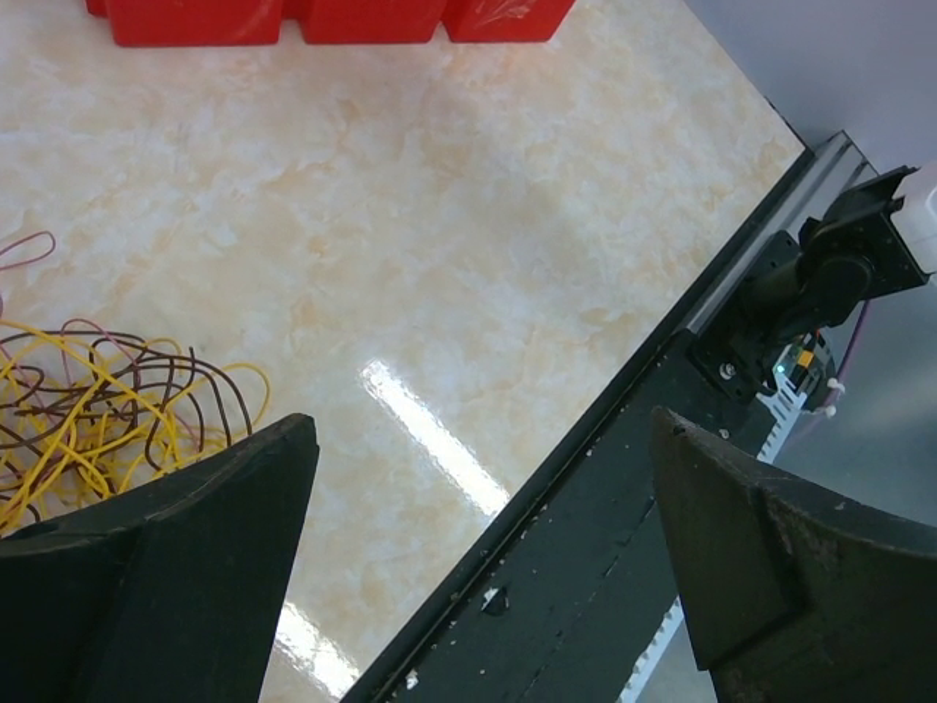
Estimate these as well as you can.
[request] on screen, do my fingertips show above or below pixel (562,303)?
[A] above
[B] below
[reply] B
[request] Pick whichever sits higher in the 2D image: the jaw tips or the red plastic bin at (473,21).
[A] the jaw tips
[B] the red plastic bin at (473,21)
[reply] B
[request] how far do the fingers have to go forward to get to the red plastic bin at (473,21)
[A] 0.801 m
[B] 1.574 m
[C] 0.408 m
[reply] C
